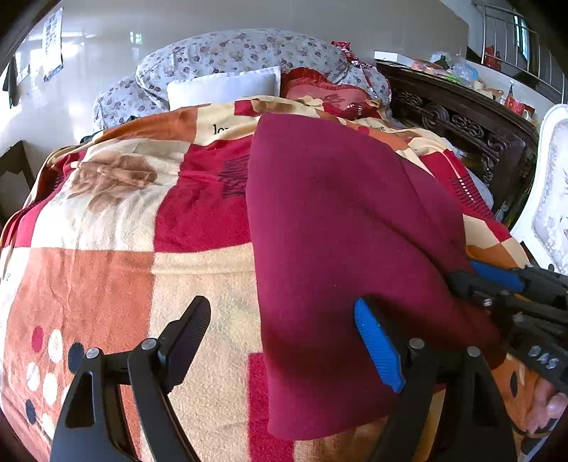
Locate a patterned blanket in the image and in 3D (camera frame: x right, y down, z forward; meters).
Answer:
(124,267), at (-0.151, 0.027, 0.168)

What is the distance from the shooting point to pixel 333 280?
11.5 cm

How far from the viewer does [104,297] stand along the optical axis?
152 mm

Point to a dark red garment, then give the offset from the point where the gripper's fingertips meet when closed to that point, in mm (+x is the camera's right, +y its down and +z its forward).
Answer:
(337,231), offset (32, -39, -4)

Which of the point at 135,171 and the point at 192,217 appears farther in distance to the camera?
the point at 135,171

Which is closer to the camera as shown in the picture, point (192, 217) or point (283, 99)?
point (192, 217)

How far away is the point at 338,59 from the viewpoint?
0.686 m

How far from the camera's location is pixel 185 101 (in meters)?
0.580

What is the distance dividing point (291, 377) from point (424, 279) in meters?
0.095

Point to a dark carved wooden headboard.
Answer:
(462, 121)

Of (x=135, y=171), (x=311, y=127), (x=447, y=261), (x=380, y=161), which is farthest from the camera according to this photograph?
(x=135, y=171)

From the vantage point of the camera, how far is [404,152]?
1.327ft

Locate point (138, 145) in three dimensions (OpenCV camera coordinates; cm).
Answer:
(-26.3, -17.0, 30.7)

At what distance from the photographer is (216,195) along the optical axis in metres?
0.221

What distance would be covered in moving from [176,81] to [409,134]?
81.5 cm

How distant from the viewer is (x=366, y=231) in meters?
0.128

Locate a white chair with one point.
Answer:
(550,199)

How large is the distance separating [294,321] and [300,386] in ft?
0.118

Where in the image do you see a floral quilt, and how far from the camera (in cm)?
(231,53), 58.9 cm

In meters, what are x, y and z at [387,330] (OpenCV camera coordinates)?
(0.043, 0.038, 0.078)

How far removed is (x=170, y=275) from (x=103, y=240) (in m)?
0.100

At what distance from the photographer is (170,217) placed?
7.59 inches
